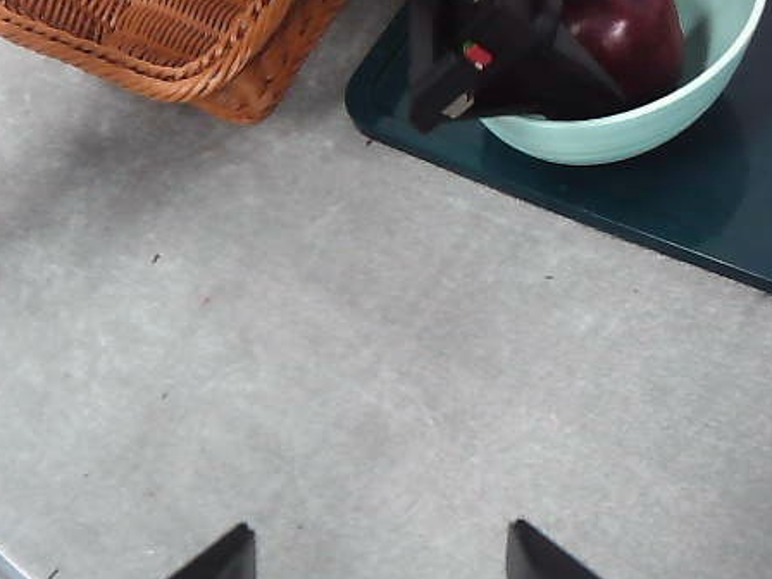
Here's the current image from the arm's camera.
depth from camera for the plum @ x=633, y=19
Answer in cm. No need to be exact.
28 cm.

How far should the hand move laterally to line up with the plum @ x=633, y=19? Answer in cm. No need to be exact.
9 cm to the right.

Robot self-check: advance 42 cm in gripper direction; still short of the bowl @ x=676, y=105? (yes/no)
No.

The bowl @ x=676, y=105 - up or down from the gripper axis in the wrist image?
Up.

am i left of the bowl @ x=676, y=105
(yes/no)
Yes.

